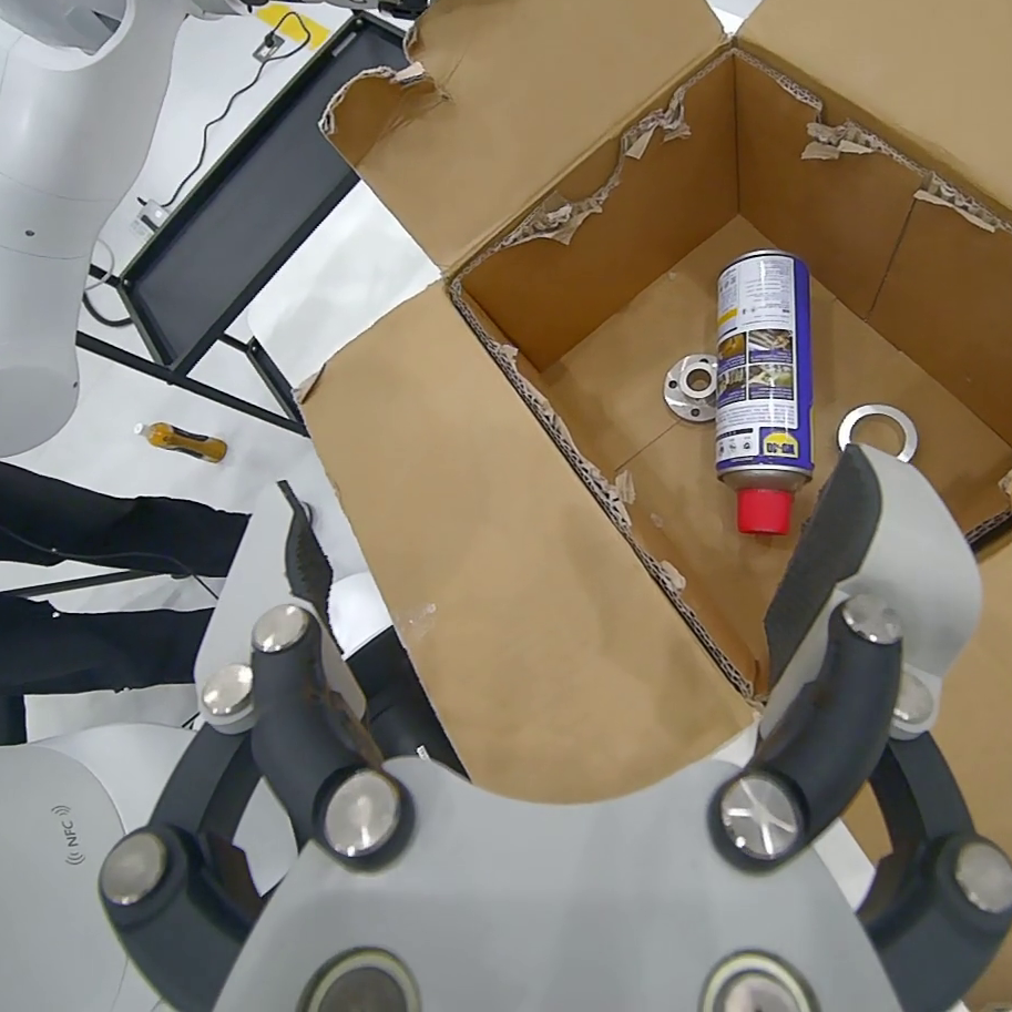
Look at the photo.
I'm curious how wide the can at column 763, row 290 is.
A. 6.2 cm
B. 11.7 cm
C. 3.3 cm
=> A
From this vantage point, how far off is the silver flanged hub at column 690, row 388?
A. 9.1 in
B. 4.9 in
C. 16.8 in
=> C
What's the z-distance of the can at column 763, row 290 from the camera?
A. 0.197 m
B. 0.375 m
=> B
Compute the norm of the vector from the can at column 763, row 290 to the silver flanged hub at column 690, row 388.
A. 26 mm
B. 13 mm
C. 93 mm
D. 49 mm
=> C
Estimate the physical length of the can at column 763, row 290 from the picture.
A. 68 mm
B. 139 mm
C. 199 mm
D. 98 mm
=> C
